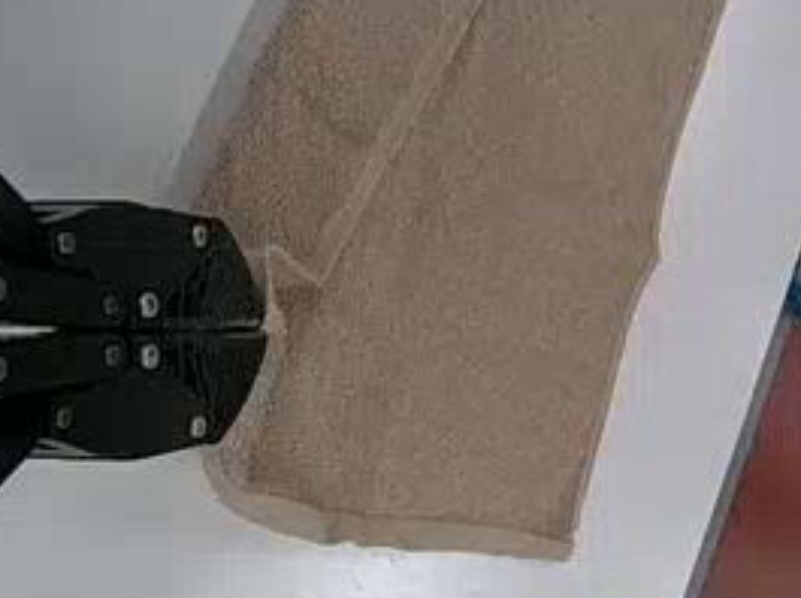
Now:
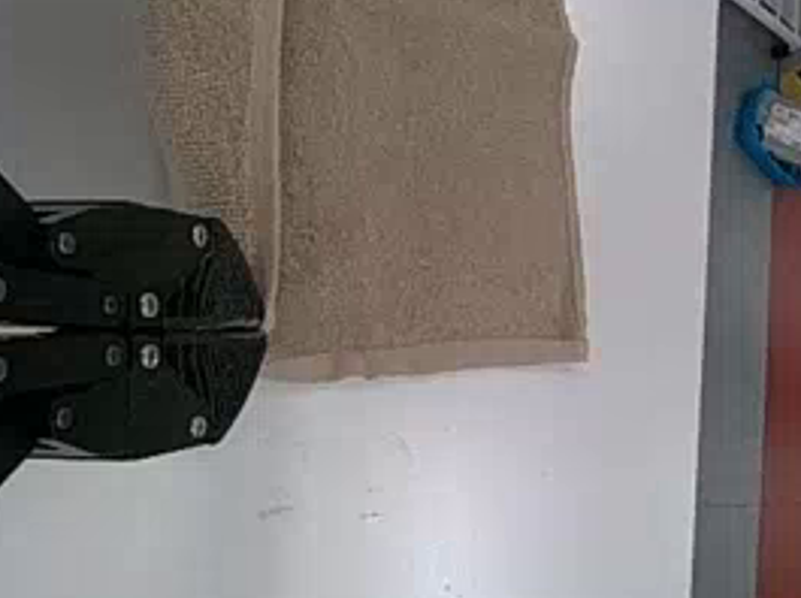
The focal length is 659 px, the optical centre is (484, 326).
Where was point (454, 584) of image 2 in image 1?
out of view
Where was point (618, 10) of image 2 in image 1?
[716, 233]
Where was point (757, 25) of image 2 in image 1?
out of view
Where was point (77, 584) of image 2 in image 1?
out of view
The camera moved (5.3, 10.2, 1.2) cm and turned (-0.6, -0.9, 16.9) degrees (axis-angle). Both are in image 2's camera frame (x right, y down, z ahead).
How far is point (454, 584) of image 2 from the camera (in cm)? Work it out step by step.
Match in image 1: out of view, so can't triangulate
Depth by eye ≈ 35.4 cm
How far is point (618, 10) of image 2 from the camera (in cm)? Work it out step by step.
Match in image 1: (716, 233)
Lens distortion: small
Corrected for the turn = (716, 233) rotated by (0.6, 0.9, -16.9) degrees = (690, 160)
Disparity in y = 160 - 10 = 150 px
Pixels from centre = 160 - 326 = -166 px
Depth = (focal length × move down - pixels from centre × move ahead) / disparity = (659 × 10.2 - (-166) × 1.2) / 150 = (6721.8 - (-199.2)) / 150 = 6921 / 150 = 46.1 cm
